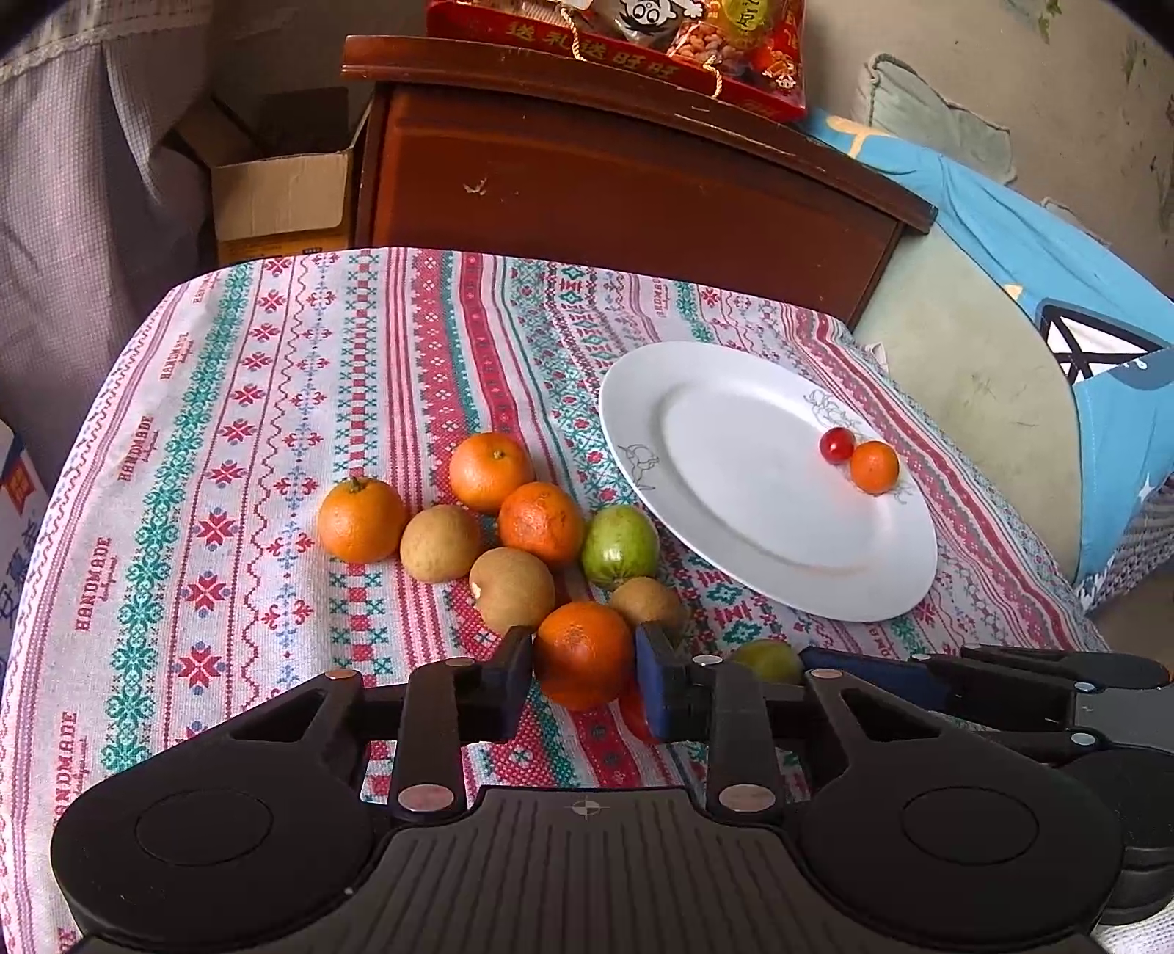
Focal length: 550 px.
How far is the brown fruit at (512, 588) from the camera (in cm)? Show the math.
Real size ≈ 2.6 cm
Edges: (474, 597), (552, 579)
Size in the image = sqrt((552 - 474)^2 + (597 - 579)^2) = 80 px
Distance = focal length * real size / size in the image = 550 * 2.6 / 80 = 17.9 cm
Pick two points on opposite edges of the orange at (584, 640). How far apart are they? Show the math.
Real size ≈ 3.2 cm
Edges: (584, 601), (584, 710)
Size in the image = 710 - 601 = 109 px
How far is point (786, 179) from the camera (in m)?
0.346
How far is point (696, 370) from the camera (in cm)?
31.9
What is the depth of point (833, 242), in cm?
40.1
